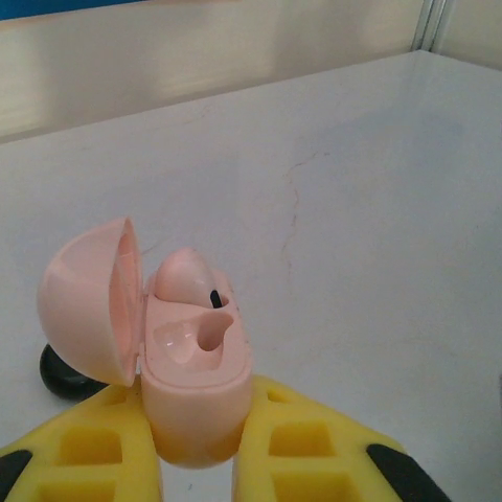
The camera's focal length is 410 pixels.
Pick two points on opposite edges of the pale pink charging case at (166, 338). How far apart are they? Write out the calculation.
Real size: about 4.5 cm
Opposite edges: (69, 243), (245, 416)
Size in pixels = sqrt((245 - 69)^2 + (416 - 243)^2) = 247 px
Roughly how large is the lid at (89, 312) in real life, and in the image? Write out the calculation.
Real size: about 2.8 cm
Opposite edges: (89, 231), (89, 377)
Size in pixels = 377 - 231 = 146 px
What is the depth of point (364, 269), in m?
0.31
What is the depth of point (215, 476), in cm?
20.4
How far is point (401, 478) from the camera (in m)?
0.06
